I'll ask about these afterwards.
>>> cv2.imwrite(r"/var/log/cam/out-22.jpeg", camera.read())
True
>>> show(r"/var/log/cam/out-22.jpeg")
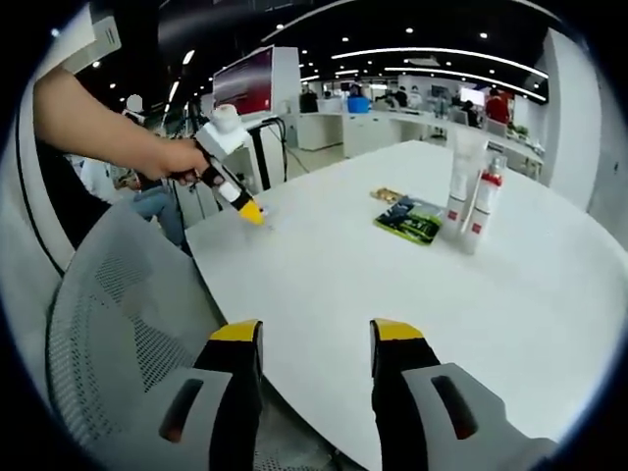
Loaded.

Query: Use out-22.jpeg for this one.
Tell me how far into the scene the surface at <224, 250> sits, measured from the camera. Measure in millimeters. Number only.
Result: 345
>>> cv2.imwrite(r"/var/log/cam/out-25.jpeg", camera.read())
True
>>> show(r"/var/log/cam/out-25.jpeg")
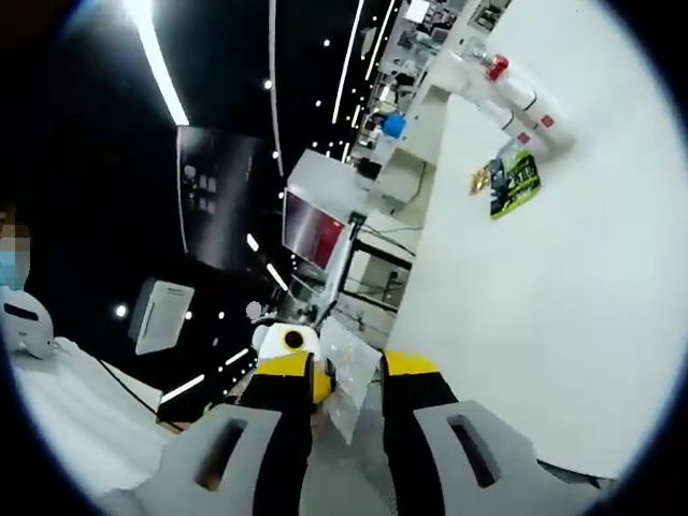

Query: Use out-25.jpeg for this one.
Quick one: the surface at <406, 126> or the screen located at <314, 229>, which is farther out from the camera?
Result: surface at <406, 126>
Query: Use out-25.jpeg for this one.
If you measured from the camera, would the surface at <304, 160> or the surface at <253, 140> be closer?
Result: surface at <253, 140>
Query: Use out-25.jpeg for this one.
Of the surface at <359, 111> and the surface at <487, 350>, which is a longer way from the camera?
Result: surface at <359, 111>
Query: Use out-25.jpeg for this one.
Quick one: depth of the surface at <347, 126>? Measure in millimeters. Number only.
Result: 5063
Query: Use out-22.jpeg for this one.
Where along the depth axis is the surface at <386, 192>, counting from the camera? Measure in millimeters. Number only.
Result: 467
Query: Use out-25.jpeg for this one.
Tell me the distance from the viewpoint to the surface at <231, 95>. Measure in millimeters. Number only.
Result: 1981
